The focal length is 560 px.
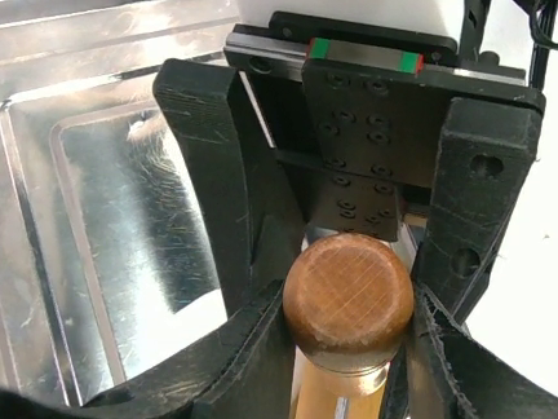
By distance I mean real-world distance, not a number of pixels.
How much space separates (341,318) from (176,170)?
228mm

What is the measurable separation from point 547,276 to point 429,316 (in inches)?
9.37

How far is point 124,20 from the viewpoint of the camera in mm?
353

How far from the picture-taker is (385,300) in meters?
0.109

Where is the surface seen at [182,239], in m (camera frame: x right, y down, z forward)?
(-0.049, 0.016, 0.308)

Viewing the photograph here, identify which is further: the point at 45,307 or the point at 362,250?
the point at 45,307

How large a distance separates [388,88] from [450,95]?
1.5 centimetres

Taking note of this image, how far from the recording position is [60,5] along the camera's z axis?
353 millimetres

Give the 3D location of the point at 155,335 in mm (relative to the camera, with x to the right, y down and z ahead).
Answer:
(-60, 63, 290)

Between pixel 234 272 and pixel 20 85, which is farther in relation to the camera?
pixel 20 85

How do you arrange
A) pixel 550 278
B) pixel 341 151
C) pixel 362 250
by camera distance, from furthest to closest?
pixel 550 278 > pixel 341 151 > pixel 362 250

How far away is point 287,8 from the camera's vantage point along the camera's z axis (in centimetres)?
14.4

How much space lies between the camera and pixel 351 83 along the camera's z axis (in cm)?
13.6

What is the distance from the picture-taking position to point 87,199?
31.3 cm

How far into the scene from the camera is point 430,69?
0.129 m

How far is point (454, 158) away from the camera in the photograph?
127mm

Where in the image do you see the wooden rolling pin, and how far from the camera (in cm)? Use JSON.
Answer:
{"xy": [348, 290], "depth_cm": 11.1}

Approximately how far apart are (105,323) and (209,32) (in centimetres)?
18.0
